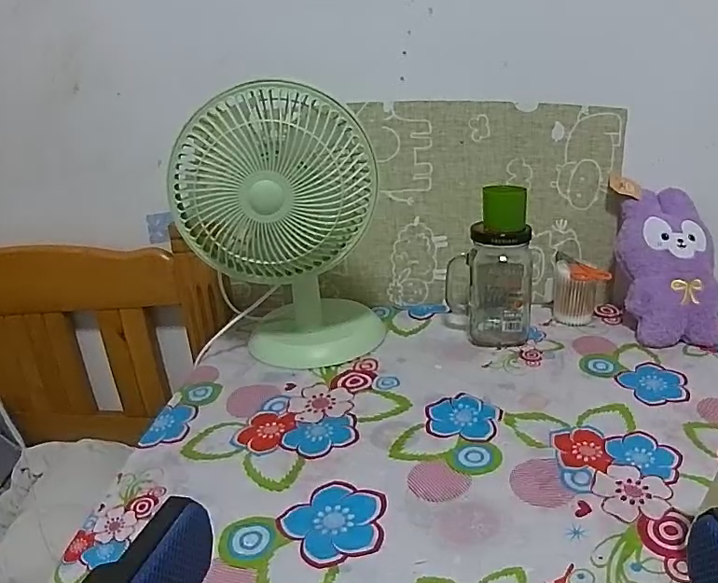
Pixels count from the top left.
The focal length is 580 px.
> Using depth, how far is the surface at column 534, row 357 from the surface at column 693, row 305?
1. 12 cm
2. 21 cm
2. 21 cm
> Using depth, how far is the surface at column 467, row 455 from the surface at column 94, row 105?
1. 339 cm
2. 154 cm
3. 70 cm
3. 70 cm
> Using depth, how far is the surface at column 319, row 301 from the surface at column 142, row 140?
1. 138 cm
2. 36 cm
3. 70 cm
2. 36 cm
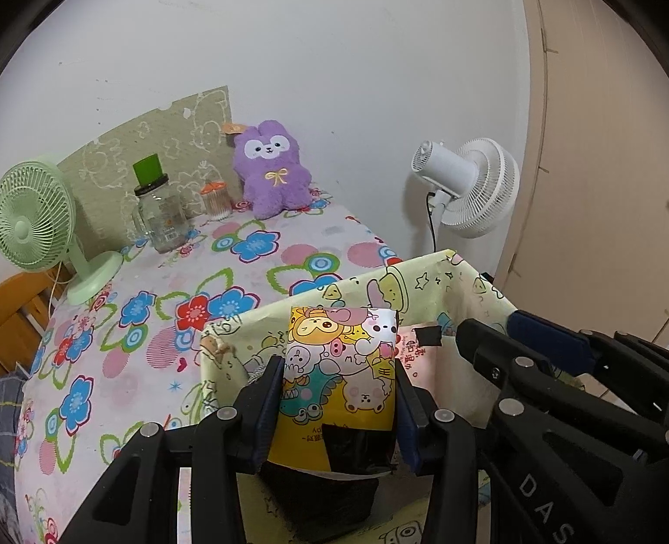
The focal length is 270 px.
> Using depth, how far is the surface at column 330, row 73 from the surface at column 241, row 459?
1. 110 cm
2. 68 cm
2. 68 cm
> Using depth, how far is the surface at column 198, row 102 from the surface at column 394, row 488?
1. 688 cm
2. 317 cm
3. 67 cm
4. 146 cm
3. 67 cm
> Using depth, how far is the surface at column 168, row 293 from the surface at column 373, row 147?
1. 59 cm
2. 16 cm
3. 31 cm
1. 59 cm
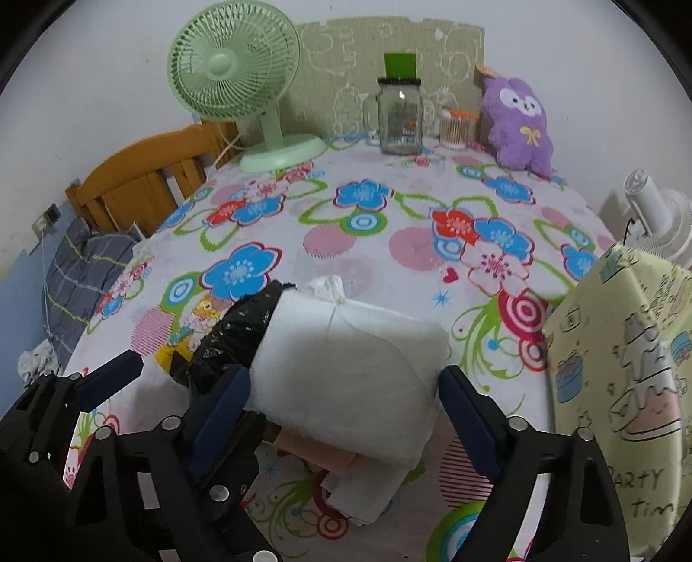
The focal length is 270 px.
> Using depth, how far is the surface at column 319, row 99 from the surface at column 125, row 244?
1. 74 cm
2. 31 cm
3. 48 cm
1. 74 cm
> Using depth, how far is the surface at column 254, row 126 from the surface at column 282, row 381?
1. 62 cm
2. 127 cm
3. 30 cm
1. 62 cm
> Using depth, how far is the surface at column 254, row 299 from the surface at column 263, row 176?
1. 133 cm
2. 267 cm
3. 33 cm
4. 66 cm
3. 33 cm
